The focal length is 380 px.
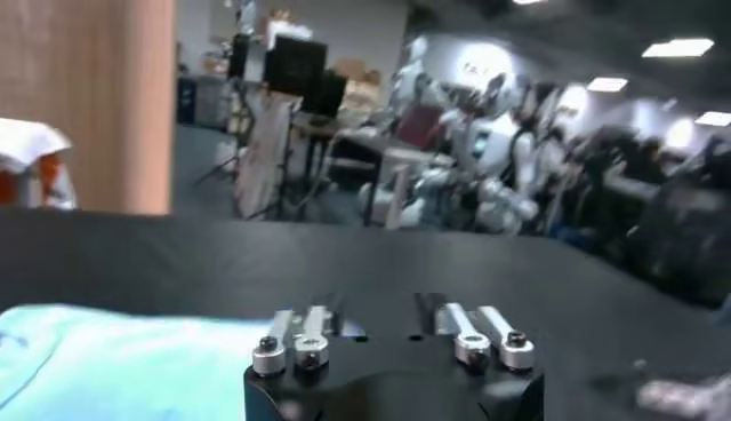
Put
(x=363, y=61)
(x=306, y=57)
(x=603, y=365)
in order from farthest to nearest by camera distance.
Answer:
(x=363, y=61) > (x=306, y=57) > (x=603, y=365)

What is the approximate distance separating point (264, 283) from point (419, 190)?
1.833m

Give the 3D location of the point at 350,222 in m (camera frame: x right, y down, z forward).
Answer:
(-0.133, 0.091, 3.110)

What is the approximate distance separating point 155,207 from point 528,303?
1.407 metres

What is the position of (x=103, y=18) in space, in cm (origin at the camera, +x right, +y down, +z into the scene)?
(-102.7, -75.1, 145.0)

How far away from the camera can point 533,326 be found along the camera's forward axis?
48.5 cm

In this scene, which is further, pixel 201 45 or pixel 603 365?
pixel 201 45

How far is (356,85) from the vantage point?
20.571 ft

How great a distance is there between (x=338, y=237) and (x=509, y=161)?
5.362 ft

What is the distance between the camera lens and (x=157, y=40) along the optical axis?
1.311 metres

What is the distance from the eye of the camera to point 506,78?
191.6 centimetres

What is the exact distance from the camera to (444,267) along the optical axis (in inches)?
23.62

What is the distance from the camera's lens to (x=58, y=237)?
1.474 feet

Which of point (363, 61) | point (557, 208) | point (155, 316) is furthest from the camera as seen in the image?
point (363, 61)

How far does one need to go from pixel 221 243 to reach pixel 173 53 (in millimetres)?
1042

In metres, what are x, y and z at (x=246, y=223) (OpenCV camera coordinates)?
(-0.191, 0.019, 0.595)

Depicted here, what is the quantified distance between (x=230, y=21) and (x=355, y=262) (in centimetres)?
597.8

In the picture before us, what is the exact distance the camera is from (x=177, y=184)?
3131 millimetres

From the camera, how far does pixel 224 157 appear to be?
3.665 m

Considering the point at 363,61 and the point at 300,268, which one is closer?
the point at 300,268

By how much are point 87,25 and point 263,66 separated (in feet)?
5.224

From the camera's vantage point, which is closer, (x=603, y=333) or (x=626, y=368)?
(x=626, y=368)

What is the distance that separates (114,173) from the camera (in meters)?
1.675
